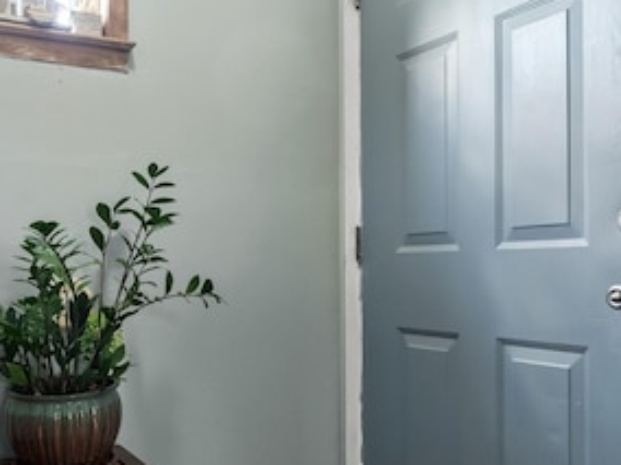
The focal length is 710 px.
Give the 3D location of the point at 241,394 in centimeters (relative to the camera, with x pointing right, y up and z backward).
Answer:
(-20, -47, -203)

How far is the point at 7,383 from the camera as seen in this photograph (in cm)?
164

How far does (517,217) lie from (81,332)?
103 centimetres

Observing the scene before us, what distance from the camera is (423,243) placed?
1.94m

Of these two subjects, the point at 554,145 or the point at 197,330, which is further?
the point at 197,330

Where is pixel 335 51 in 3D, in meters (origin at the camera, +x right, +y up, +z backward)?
(0.07, 0.55, -2.24)

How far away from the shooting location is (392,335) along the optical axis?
203cm

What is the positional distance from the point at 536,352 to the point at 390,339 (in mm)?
481

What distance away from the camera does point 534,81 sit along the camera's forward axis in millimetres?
1666

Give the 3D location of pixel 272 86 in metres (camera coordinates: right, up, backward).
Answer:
(-0.12, 0.43, -2.13)

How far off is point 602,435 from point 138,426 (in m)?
1.12

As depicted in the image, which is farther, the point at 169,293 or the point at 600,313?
the point at 169,293

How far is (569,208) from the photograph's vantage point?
1.58 m

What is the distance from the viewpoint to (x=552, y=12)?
1.64m

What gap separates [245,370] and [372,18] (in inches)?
42.6

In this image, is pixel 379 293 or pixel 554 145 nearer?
pixel 554 145

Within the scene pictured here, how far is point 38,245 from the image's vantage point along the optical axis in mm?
1599

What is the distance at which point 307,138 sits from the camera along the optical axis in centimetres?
218

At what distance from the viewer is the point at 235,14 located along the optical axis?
2.08m

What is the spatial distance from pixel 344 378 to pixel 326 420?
5.5 inches

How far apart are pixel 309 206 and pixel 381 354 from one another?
1.62 ft
